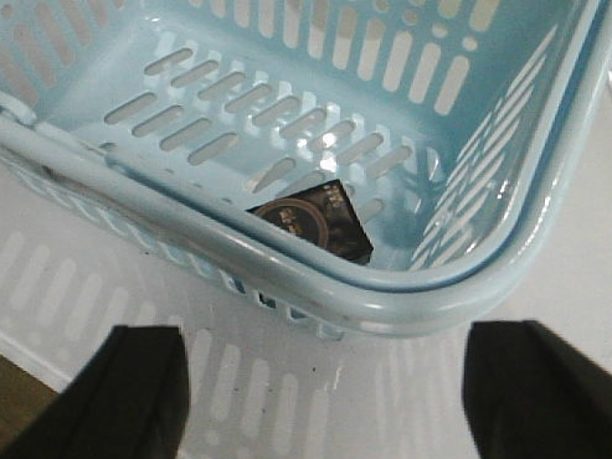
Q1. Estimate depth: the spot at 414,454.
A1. Approx. 0.348 meters

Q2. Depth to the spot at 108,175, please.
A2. Approx. 0.199 meters

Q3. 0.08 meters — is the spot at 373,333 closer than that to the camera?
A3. No

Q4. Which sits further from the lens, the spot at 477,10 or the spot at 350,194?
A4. The spot at 350,194

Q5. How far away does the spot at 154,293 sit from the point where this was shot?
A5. Approx. 0.378 meters

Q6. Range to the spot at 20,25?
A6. Approx. 0.356 meters

